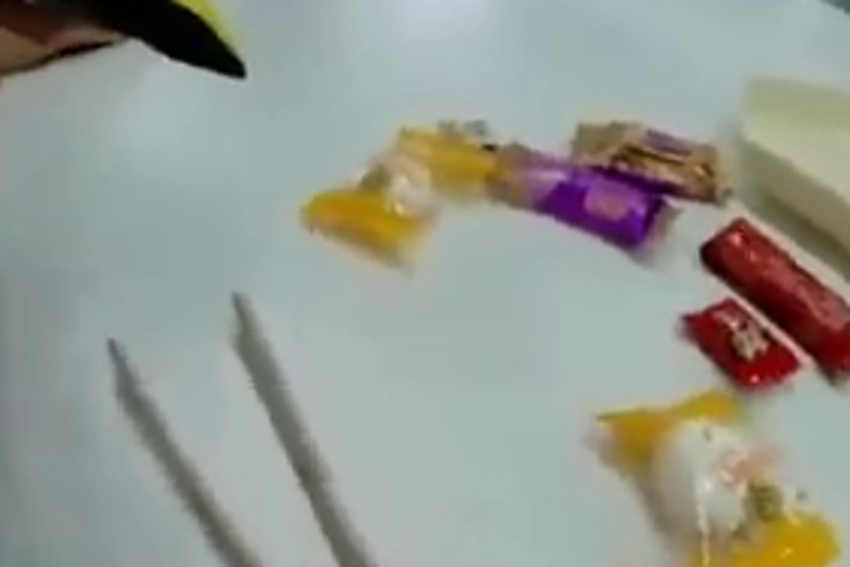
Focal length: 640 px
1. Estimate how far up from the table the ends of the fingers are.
24 millimetres
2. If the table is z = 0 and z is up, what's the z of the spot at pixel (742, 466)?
17 millimetres
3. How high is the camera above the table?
151 millimetres
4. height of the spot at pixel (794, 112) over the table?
16 millimetres
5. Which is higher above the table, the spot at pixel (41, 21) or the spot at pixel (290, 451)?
The spot at pixel (41, 21)
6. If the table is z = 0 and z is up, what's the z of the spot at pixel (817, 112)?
18 millimetres
